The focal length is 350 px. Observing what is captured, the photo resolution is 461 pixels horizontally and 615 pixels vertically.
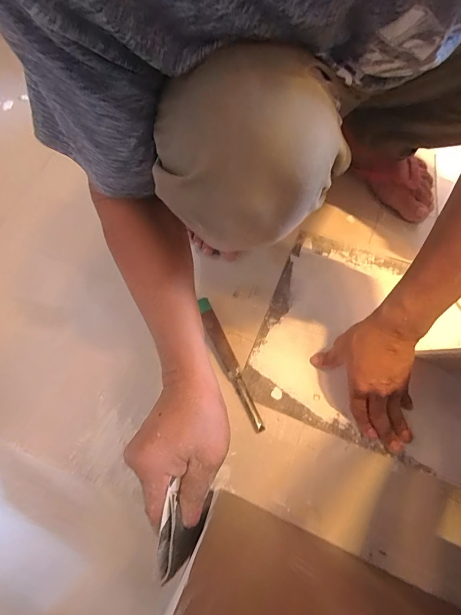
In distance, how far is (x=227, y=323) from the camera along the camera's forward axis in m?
0.531

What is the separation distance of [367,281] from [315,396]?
0.664 ft

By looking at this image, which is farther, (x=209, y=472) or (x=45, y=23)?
(x=209, y=472)

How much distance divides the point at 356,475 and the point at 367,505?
1.37 inches

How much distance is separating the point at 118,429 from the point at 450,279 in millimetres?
433

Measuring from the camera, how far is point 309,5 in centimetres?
21.2

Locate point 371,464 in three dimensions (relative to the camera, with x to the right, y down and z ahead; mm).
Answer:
(182, 202, 456)

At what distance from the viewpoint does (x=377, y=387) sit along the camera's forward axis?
0.418m

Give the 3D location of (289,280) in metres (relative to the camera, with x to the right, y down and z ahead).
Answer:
(0.094, -0.042, 0.558)

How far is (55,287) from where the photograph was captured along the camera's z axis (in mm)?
625

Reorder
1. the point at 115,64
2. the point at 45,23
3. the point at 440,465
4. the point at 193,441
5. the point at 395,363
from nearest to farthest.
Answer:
the point at 45,23 < the point at 115,64 < the point at 193,441 < the point at 395,363 < the point at 440,465

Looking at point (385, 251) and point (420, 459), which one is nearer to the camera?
point (420, 459)

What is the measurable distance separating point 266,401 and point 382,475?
173mm

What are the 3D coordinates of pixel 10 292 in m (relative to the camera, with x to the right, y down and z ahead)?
(-0.362, -0.025, 0.581)

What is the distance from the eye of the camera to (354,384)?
0.430 m

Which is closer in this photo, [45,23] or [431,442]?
[45,23]

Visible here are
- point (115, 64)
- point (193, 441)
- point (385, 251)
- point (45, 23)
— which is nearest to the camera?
point (45, 23)

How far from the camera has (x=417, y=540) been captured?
0.425m

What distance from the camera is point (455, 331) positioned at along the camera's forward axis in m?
0.522

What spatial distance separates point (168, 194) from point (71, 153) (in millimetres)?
151

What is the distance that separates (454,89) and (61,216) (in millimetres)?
622

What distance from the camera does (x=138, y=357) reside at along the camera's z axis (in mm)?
531

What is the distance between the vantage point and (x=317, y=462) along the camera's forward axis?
1.511 ft
